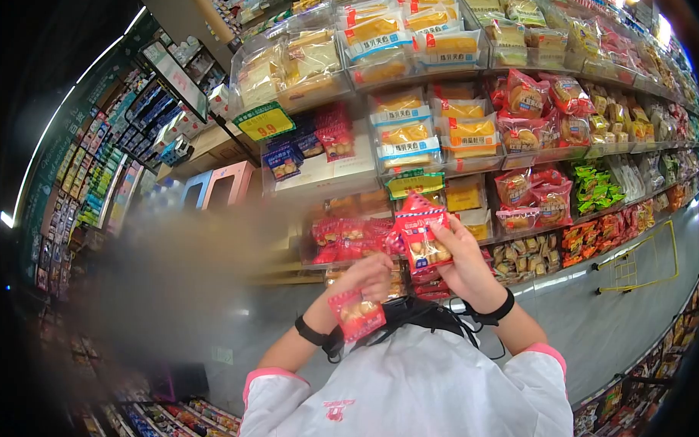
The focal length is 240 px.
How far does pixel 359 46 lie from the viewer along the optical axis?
0.371m

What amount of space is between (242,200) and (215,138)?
28.4 centimetres

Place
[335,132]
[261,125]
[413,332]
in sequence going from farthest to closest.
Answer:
1. [335,132]
2. [261,125]
3. [413,332]

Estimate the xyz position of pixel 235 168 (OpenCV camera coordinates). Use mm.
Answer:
(-406, -172, 752)

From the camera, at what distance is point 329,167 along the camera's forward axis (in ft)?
1.987

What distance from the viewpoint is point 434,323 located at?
403 mm

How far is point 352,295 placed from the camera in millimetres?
344

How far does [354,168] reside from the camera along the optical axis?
58.5cm

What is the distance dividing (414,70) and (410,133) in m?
0.146

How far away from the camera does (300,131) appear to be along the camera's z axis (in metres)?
0.608

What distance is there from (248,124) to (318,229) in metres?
0.402

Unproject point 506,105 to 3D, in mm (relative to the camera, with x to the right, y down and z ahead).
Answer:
(359, -258, 408)

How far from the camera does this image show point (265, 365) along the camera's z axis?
14.18 inches

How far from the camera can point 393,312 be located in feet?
1.516

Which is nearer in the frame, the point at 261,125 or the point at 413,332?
the point at 413,332

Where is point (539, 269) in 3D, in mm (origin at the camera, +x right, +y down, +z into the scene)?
(678, 193, 626)

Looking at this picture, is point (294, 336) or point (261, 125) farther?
point (261, 125)

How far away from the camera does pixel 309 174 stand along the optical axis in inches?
24.34

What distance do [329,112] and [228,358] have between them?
6.461ft

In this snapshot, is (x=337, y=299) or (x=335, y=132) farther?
(x=335, y=132)

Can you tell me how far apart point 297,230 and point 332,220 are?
116 millimetres

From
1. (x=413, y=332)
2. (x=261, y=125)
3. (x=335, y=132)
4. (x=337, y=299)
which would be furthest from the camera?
(x=335, y=132)

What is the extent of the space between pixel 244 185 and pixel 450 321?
70.3 cm
